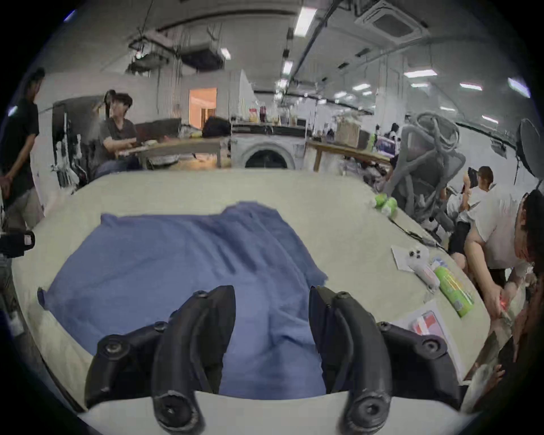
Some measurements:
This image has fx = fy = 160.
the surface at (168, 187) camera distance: 62 cm
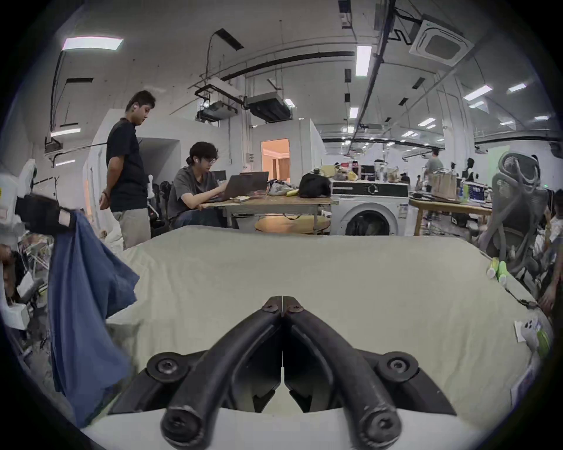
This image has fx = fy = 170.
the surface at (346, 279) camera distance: 47 cm
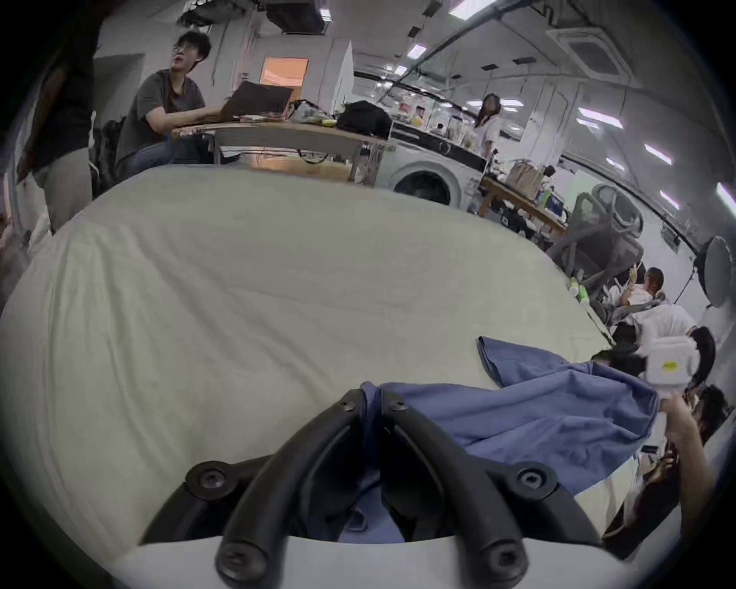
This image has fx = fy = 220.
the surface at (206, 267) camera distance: 25 cm
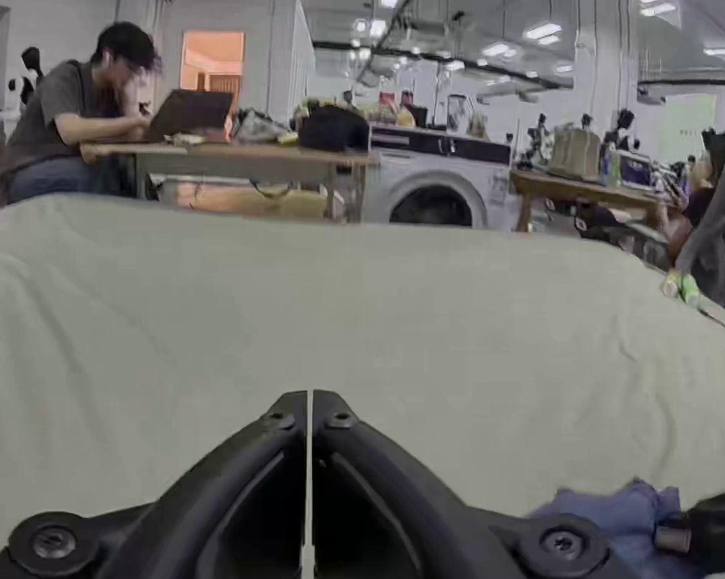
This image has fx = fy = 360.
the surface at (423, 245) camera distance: 88 cm
